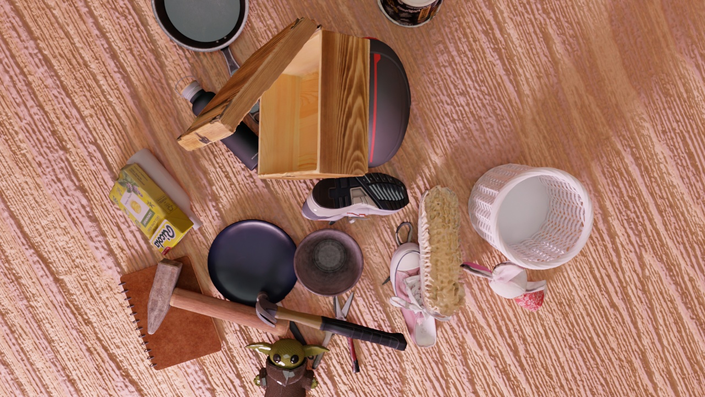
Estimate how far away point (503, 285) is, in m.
1.03
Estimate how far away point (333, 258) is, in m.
1.04
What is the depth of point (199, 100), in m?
1.01
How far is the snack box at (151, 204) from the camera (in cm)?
104.0
